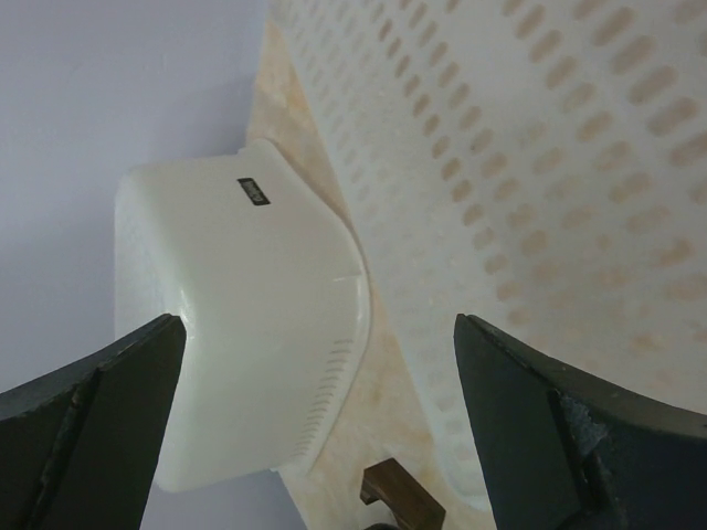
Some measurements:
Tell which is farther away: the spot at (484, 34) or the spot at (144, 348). The spot at (484, 34).
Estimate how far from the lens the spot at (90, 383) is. 86 mm.
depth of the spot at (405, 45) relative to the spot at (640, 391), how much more 54 mm.
